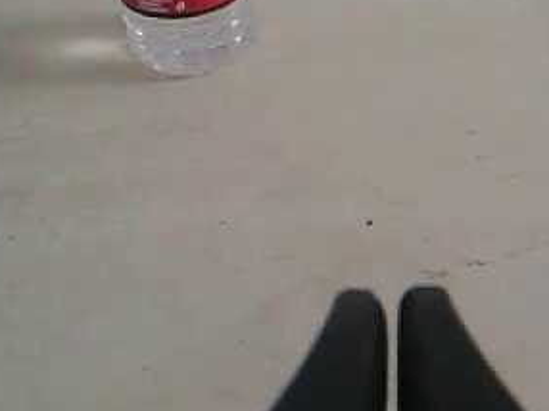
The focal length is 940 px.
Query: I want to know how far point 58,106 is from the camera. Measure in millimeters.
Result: 455 mm
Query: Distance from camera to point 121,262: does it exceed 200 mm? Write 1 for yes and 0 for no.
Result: 1
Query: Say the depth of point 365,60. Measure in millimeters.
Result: 454 mm
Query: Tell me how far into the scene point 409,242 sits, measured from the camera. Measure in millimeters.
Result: 363 mm
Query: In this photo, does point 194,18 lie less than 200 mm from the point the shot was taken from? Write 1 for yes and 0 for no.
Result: 0
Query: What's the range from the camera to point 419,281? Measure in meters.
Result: 0.349 m
